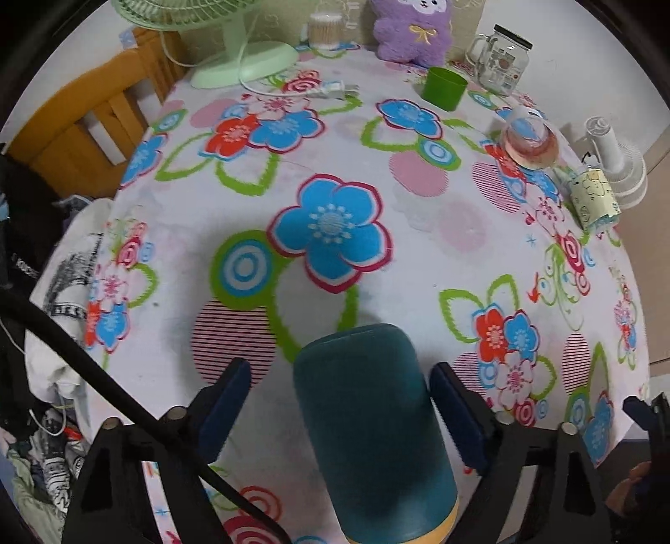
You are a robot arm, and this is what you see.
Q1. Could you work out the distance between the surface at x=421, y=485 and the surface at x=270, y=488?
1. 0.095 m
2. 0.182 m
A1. 1

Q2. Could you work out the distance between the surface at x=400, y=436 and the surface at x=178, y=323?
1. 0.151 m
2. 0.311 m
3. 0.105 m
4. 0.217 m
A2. 1

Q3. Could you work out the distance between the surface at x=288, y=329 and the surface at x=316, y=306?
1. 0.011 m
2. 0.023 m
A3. 2

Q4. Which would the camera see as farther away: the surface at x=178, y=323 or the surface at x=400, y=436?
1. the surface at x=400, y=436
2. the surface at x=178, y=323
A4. 2

